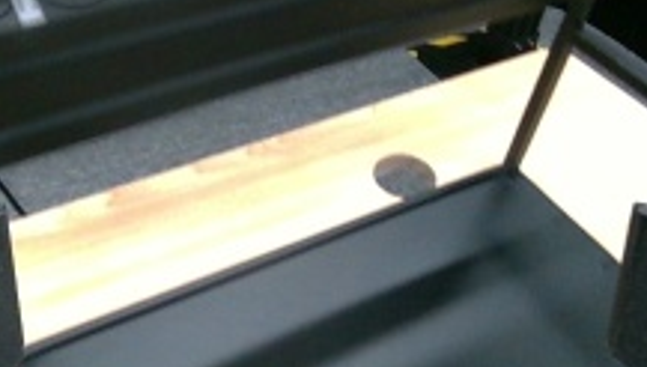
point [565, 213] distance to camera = 0.440 metres.
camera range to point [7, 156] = 0.220 metres.
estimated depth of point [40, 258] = 0.376 metres.
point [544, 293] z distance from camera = 0.393 metres.
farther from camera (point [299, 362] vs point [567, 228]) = Point [567, 228].
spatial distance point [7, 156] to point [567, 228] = 0.342 metres.
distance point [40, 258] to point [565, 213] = 0.334 metres.
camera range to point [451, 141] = 0.493 metres.
